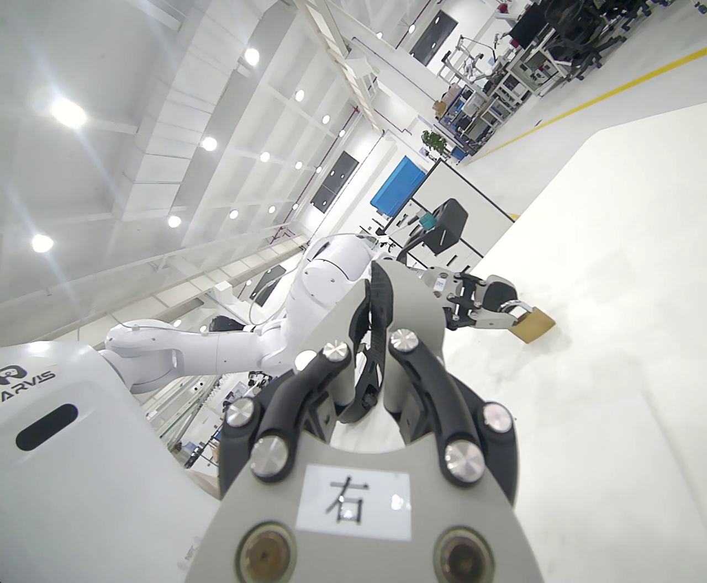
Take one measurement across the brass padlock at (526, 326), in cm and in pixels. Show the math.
Physical span ≈ 4.3 cm
Endpoints: (518, 337), (539, 309)
Span in pixels = sqrt((539 - 518)^2 + (337 - 309)^2) = 35 px
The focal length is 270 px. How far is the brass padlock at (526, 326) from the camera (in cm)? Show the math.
Depth = focal length * physical span / span in pixels = 270 * 4.3 / 35 = 33.2 cm
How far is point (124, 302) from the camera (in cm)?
409.0
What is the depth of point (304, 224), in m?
6.366
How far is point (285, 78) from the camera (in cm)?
412.8
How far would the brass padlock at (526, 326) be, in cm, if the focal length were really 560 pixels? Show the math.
Depth = focal length * physical span / span in pixels = 560 * 4.3 / 35 = 68.8 cm
